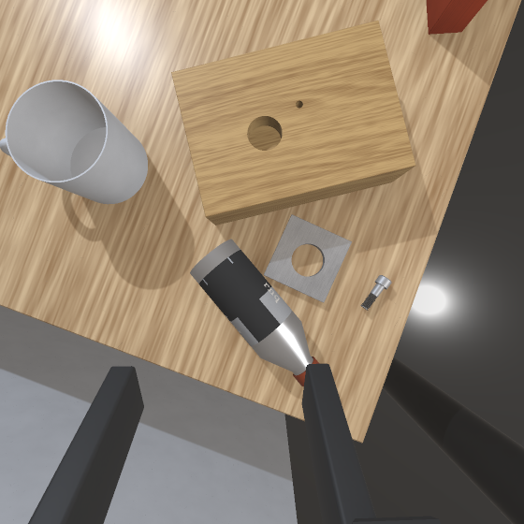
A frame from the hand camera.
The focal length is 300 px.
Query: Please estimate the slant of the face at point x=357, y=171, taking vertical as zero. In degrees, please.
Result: 90°
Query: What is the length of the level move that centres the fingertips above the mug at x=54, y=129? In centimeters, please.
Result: 24.0 cm
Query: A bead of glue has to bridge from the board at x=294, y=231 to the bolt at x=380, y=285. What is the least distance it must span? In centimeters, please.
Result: 4.0 cm
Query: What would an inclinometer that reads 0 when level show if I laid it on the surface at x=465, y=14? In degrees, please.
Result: 90°
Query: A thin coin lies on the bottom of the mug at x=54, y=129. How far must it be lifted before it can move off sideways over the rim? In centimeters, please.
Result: 8.7 cm
